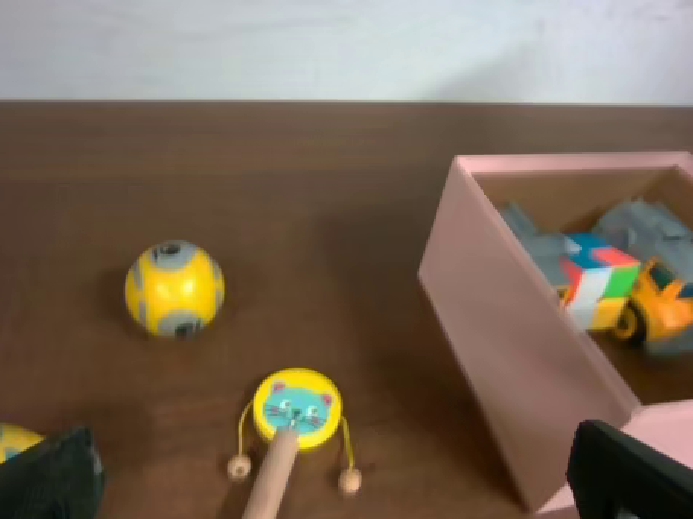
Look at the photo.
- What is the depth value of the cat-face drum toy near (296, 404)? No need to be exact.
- Close to 28 centimetres.
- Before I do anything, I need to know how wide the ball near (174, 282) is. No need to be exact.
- It measures about 6 centimetres.
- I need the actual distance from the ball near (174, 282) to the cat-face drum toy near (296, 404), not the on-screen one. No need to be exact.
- About 10 centimetres apart.
